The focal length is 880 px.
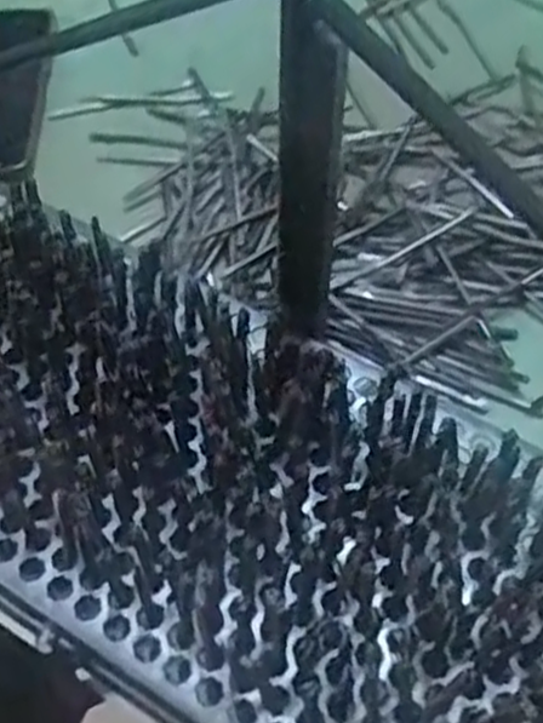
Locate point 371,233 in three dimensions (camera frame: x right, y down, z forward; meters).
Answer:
(0.056, -0.072, 0.491)

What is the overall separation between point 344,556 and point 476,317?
0.200 meters

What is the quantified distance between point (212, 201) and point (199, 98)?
10.6cm

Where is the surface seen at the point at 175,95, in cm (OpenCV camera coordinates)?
(-6.3, -17.5, 56.5)

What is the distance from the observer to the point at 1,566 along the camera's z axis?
29.0 centimetres

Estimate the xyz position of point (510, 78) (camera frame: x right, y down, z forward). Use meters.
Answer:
(0.159, -0.188, 0.575)

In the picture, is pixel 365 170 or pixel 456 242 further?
pixel 365 170

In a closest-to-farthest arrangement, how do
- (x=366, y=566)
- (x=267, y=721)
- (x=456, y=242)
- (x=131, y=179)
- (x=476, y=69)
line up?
1. (x=267, y=721)
2. (x=366, y=566)
3. (x=456, y=242)
4. (x=131, y=179)
5. (x=476, y=69)

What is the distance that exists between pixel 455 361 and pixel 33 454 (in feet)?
0.719

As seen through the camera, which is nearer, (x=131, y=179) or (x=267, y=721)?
(x=267, y=721)

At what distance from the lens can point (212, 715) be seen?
0.877ft

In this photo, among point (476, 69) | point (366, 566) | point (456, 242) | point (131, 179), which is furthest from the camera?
point (476, 69)

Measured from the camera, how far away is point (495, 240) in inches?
18.69

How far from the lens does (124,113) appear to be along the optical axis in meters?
0.557

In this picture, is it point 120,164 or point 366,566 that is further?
point 120,164

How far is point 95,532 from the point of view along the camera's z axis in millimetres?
300

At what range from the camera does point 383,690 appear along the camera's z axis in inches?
10.70

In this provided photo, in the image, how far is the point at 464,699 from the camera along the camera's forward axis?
0.270 meters

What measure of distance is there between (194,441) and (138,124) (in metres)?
0.303

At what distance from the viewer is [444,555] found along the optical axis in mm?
296

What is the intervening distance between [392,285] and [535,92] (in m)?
0.204

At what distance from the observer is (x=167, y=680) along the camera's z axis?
0.273m

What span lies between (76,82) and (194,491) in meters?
0.365
